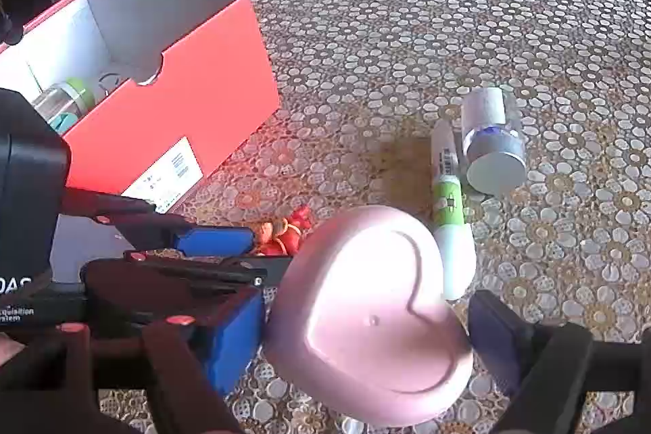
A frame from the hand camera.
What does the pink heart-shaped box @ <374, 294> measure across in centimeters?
5.5
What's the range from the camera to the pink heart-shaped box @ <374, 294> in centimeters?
12.9
